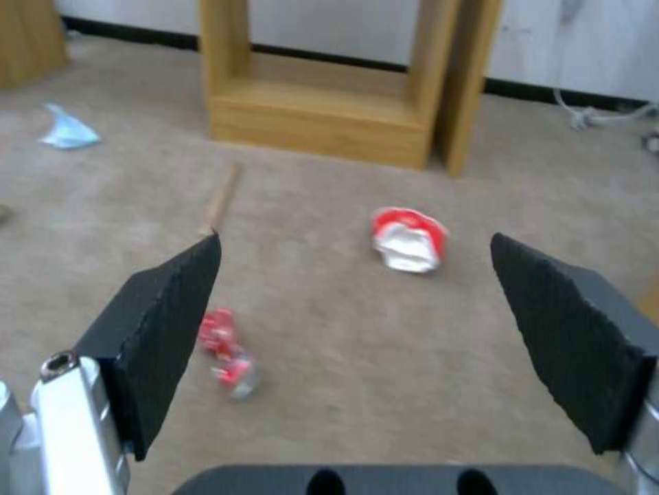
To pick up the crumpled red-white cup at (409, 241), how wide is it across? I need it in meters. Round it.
0.15 m.
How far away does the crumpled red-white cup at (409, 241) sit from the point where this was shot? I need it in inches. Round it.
25 in.
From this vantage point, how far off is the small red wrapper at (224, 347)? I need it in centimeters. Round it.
48 cm.
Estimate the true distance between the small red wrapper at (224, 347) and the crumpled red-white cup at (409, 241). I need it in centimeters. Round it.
36 cm.
